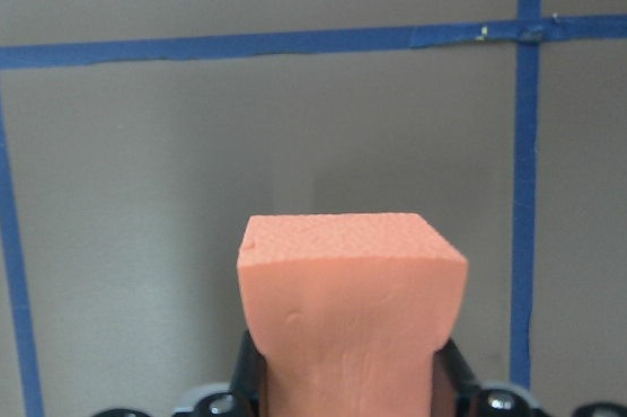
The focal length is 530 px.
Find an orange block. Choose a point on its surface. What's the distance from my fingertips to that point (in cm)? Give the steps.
Where the fingertips would meet: at (346, 360), depth ~ 15.9 cm
Orange block: at (352, 295), depth ~ 13.6 cm
Ahead = object depth - fingertip depth = 13.6 - 15.9 = -2.3 cm
Right of the fingertips ~ 0.0 cm
Down from the fingertips ~ -2.2 cm
Straight-line distance = sqrt(ahead**2 + right**2 + down**2) = sqrt((-2.3)**2 + 0.0**2 + (-2.2)**2) = 3.2 cm
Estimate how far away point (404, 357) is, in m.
0.140
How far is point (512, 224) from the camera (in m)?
0.241
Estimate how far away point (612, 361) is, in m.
0.248
